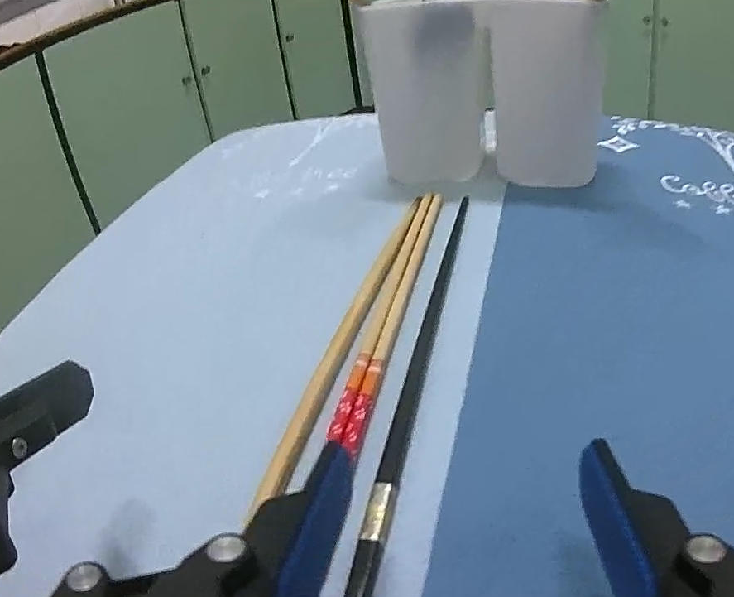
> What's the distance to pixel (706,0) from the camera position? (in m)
1.19 m.
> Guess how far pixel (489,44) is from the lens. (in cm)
27 cm.
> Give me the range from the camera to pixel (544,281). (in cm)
23 cm.
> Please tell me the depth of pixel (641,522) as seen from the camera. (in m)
0.07 m.
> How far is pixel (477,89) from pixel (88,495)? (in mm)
298 mm.
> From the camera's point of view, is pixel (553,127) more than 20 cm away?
Yes.
